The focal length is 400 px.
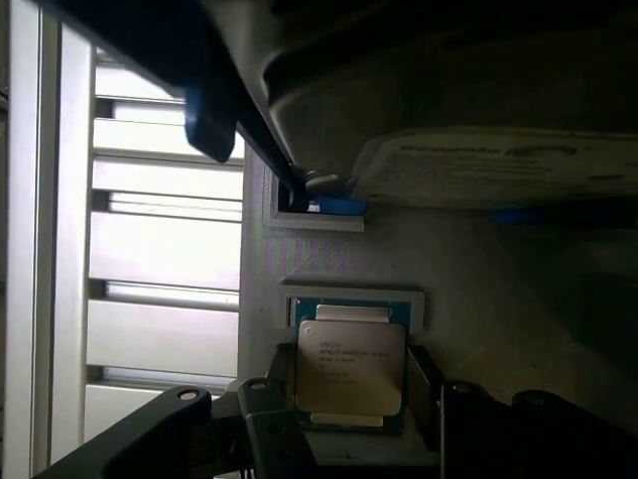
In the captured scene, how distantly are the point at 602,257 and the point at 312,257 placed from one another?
11.9 cm

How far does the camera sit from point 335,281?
16.5 centimetres

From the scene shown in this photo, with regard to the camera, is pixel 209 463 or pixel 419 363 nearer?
pixel 209 463

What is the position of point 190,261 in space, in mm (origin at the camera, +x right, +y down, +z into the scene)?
(-56, 10, 173)

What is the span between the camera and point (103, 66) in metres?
0.169

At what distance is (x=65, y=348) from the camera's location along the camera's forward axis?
177mm

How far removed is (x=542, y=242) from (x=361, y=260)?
7.5 centimetres

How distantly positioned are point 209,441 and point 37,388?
0.133 m

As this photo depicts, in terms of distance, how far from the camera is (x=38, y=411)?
0.588 feet

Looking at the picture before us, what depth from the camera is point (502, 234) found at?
162 millimetres

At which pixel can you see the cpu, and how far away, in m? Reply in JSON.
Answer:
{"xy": [350, 367], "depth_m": 0.154}

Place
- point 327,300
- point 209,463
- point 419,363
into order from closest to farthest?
point 209,463
point 419,363
point 327,300

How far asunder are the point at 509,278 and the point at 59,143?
0.660ft

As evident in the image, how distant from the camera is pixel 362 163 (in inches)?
2.64

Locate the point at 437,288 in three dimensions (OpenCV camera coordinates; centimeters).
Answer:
(4.9, 2.1, 16.4)

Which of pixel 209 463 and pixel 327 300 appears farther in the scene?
pixel 327 300

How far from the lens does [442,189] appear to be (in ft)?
0.318

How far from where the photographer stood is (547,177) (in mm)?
72
